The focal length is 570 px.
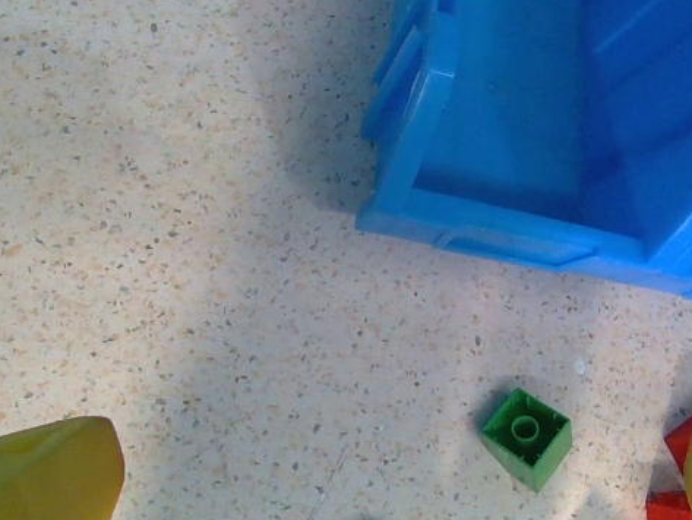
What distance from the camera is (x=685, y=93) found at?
26.2 cm

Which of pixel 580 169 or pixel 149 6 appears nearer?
pixel 149 6

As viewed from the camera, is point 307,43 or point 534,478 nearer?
point 534,478

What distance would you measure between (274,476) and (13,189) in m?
0.172

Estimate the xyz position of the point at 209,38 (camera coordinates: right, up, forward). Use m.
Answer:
(-0.071, 0.116, 0.301)

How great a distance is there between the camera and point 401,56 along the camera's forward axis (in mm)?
227

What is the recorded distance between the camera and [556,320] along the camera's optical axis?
1.025ft

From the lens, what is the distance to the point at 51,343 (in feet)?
0.829

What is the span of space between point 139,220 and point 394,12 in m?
0.186

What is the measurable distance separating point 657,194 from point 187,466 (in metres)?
0.253

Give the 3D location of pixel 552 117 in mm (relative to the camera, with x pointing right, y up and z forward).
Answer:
(128, 88, 340)

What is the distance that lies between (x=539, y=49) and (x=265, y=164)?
193 mm

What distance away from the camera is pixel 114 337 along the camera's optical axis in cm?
25.9

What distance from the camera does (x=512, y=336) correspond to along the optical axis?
304mm

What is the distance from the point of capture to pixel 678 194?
0.837ft

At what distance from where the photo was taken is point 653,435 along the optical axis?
0.310m

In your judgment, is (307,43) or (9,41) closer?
(9,41)

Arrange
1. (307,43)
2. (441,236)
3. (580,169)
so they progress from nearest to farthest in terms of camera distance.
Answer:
(441,236)
(307,43)
(580,169)

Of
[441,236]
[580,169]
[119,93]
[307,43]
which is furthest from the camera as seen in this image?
[580,169]

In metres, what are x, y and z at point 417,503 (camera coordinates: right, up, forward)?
(0.034, -0.116, 0.272)

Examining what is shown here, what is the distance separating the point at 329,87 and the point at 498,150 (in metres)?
0.103

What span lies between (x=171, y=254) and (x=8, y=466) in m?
0.202

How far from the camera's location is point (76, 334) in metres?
0.256
